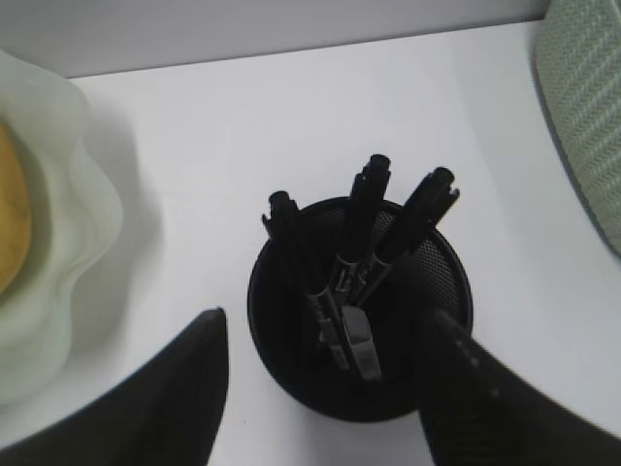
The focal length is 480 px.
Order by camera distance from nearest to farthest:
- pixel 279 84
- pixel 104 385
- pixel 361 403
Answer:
1. pixel 361 403
2. pixel 104 385
3. pixel 279 84

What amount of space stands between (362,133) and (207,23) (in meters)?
0.115

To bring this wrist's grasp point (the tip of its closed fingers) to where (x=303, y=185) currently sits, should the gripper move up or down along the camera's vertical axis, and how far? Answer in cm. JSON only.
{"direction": "up", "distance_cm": 5.1}

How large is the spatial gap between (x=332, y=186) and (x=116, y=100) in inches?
5.81

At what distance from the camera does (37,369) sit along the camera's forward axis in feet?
0.709

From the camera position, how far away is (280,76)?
0.316 m

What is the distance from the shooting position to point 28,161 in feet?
0.890

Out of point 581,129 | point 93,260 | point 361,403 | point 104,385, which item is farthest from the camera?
point 581,129

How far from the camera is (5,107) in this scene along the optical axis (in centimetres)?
26.0

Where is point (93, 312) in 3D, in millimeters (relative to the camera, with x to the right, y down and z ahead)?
(-119, 52, 264)

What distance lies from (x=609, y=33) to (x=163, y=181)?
0.830ft

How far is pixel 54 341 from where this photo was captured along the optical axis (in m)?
0.220

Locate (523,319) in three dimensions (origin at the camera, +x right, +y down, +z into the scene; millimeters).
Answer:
(121, 59, 275)

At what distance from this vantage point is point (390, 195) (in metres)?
0.294

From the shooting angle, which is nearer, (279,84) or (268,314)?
(268,314)

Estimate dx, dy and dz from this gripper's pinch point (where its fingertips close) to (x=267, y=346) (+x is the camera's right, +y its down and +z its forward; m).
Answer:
(-0.018, 0.015, 0.054)

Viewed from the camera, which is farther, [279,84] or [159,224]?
[279,84]

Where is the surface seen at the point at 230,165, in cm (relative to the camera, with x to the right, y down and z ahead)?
(-5.0, -3.2, 29.5)

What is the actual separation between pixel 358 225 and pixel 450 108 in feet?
0.597

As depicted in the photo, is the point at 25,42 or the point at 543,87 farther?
the point at 543,87

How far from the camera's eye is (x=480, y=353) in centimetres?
9.4

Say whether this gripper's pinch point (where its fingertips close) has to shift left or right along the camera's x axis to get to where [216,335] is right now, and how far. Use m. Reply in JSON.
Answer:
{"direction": "left", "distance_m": 0.023}

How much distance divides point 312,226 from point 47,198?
0.175 meters

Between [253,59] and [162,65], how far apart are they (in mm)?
59

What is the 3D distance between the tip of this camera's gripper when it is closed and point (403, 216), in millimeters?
67

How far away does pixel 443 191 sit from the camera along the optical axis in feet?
0.529

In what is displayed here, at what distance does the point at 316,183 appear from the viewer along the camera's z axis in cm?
29.4
